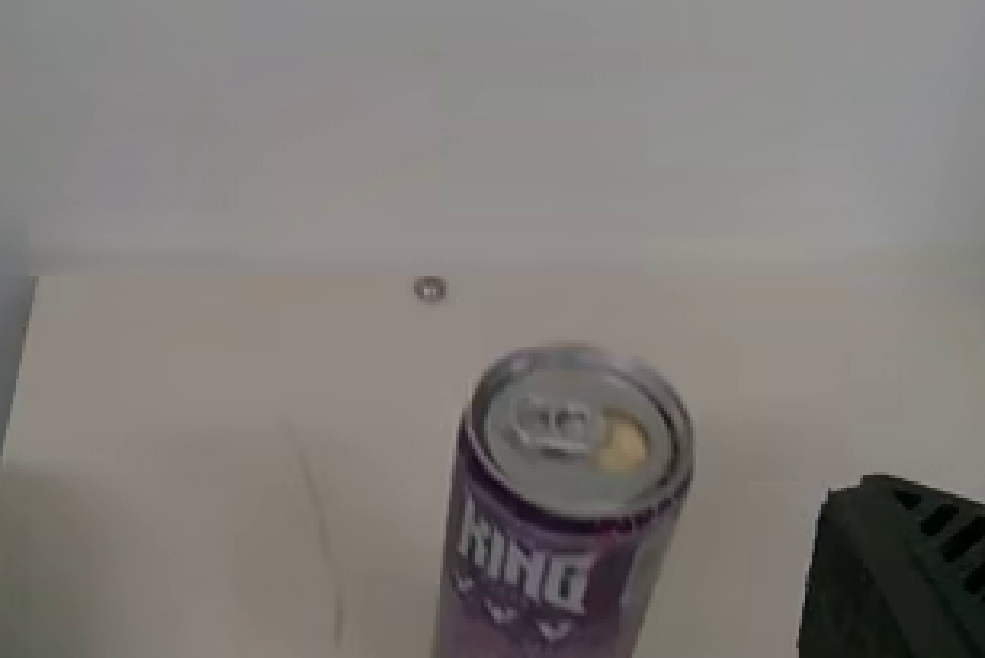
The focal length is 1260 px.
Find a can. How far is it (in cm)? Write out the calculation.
Position in the image: (572, 447)
Endpoints: (447, 545), (642, 610)
Span in the image = √((642 − 447)² + (610 − 545)²) = 206 px
Actual span ≈ 5.1 cm
Distance = focal length × actual span ÷ span in the image = 1260 × 5.1 ÷ 206 = 31.2 cm
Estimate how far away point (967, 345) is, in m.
0.55
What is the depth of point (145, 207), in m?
0.53
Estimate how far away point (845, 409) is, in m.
0.52
